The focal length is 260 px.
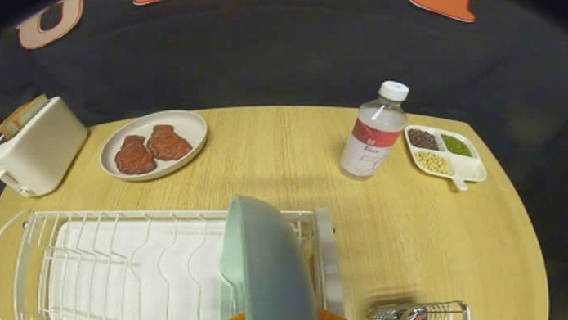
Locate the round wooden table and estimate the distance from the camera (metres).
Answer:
(402, 227), 0.335 metres

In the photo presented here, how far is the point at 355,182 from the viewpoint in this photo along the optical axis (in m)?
0.392

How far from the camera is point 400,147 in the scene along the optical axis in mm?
458

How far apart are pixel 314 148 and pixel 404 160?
16.3 centimetres

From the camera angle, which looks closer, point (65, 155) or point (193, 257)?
point (193, 257)

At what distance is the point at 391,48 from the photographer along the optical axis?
1.627 ft

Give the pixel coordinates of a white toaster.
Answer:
(36, 146)

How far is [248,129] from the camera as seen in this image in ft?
1.552

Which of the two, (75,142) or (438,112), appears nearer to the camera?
(75,142)

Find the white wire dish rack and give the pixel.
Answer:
(116, 284)

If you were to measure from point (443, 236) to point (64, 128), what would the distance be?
717 millimetres

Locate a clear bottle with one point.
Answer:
(373, 132)

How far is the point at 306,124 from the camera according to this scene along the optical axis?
487mm

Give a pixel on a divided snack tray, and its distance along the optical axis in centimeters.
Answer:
[445,153], 43.9 centimeters

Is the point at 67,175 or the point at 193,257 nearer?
the point at 193,257

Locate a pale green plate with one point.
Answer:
(271,292)

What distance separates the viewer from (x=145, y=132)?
0.456 meters

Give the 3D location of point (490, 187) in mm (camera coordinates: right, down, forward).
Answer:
(412, 31, 403)

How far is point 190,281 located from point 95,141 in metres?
0.417

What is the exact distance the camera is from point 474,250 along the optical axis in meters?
0.303

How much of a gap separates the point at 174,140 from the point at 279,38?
0.320 meters

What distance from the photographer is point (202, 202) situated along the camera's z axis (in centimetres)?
35.4

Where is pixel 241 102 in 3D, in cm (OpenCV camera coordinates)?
(-9.7, -15.7, 60.2)
